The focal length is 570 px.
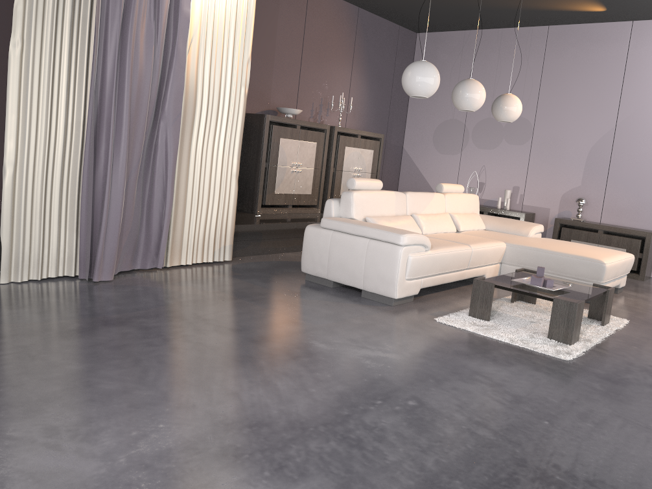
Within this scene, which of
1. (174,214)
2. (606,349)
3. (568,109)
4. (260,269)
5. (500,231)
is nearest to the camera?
(606,349)

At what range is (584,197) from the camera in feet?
23.7

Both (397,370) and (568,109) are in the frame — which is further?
(568,109)

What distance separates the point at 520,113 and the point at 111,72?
401 centimetres

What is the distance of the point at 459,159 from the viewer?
8.28 meters

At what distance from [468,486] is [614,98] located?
6.40 meters

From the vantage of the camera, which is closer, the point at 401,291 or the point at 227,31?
the point at 401,291

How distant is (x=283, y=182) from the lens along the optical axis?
6.41 meters

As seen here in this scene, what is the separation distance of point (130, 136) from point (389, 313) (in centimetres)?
214

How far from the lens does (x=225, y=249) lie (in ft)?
16.3

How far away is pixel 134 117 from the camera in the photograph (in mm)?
3889

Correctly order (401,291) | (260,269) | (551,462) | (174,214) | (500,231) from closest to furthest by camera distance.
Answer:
(551,462)
(401,291)
(174,214)
(260,269)
(500,231)

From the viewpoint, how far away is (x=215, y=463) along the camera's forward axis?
6.21 feet

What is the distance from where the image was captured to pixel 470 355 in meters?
3.25

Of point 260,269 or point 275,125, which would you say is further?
point 275,125

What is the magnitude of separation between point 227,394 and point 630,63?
6.59 m

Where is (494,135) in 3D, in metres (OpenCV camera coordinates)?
(2.34, -1.53, 7.93)

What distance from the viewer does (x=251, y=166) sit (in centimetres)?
624

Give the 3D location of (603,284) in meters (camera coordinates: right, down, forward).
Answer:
(2.40, 0.34, 5.00)

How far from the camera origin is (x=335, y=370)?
2.81 metres

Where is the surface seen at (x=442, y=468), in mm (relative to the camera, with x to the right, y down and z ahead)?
(400, 770, 2016)

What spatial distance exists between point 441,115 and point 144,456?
7401 millimetres

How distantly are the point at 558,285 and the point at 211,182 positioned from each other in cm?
278
